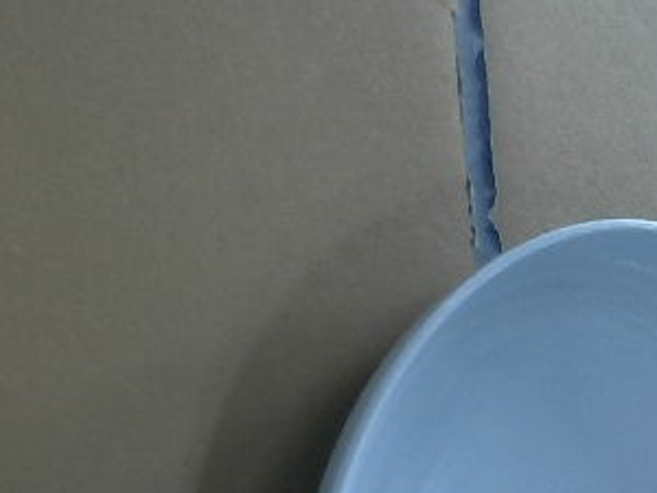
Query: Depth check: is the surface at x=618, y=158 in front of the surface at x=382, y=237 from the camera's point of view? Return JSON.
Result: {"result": false}
